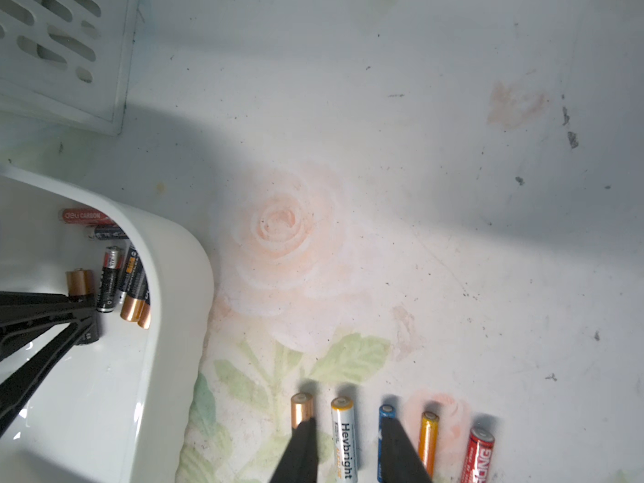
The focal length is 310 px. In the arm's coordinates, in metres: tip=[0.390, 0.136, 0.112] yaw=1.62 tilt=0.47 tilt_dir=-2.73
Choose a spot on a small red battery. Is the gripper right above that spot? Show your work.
Small red battery: pixel (475, 468)
Spot straight below the gripper: (368, 334)
Error right in the image ≈ 0.062 m
Error up in the image ≈ -0.066 m
Image right, in the arm's axes = (cos(yaw), sin(yaw)) = (cos(1.62), sin(1.62)) = (-0.049, 0.999)
Image up, in the arm's axes = (-sin(yaw), cos(yaw)) = (-0.999, -0.049)
Move = error right × image right + error up × image up = 0.062 × (-0.049, 0.999) + (-0.066) × (-0.999, -0.049) = (0.063, 0.065) m
New position = tip + move = (0.390, 0.136) + (0.063, 0.065) = (0.453, 0.201) m
Length of the move = √(0.063² + 0.065²) = 0.091 m
Lined up (within 0.02 m)? 0.091 ≥ 0.02, so no
